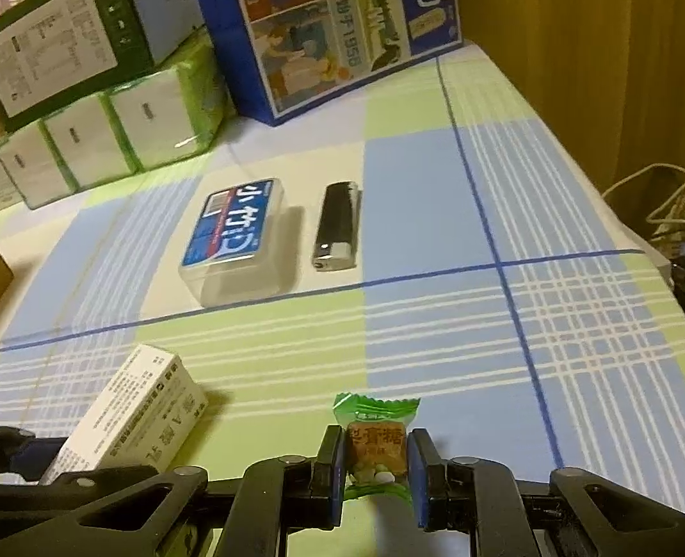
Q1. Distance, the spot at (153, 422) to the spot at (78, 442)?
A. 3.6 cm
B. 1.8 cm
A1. A.

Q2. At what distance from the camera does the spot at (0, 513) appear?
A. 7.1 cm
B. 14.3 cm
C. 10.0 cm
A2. C.

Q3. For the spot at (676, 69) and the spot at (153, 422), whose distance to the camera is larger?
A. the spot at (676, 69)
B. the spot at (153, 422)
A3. A.

